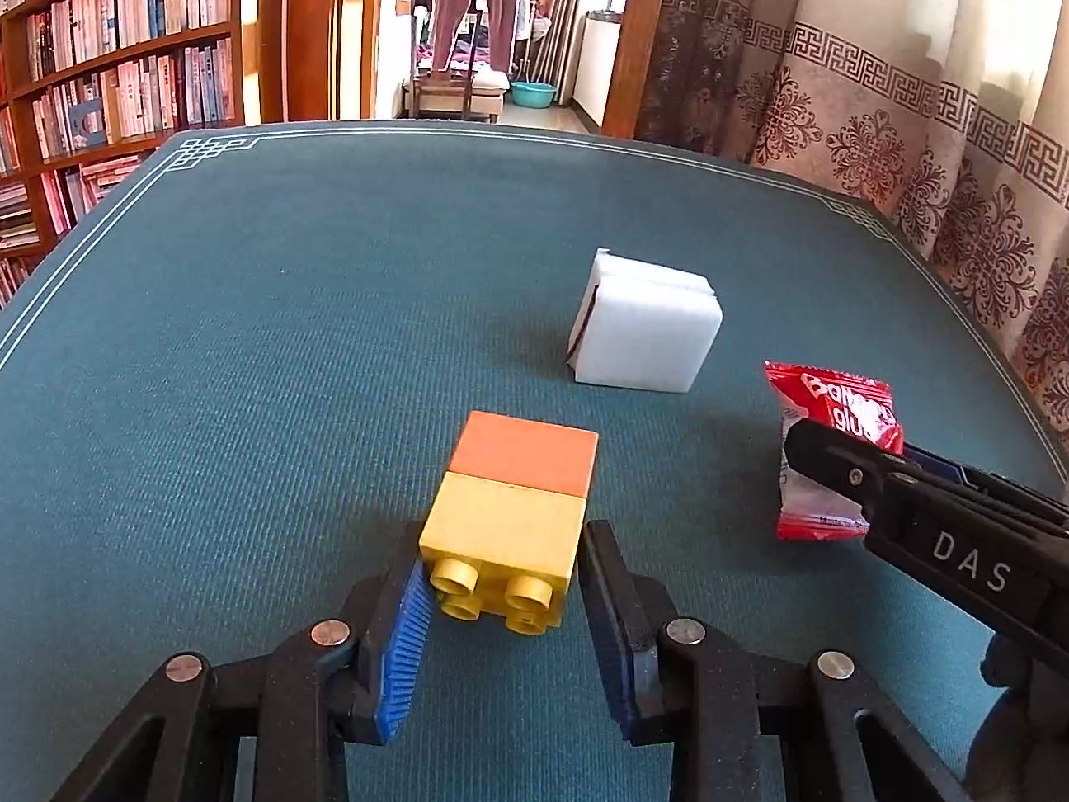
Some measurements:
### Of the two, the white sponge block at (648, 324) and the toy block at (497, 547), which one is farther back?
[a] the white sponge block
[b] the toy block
a

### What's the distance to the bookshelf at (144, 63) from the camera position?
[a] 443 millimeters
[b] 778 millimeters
b

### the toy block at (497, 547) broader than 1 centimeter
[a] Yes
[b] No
a

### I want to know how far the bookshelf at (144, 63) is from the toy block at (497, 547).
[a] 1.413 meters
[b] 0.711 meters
a

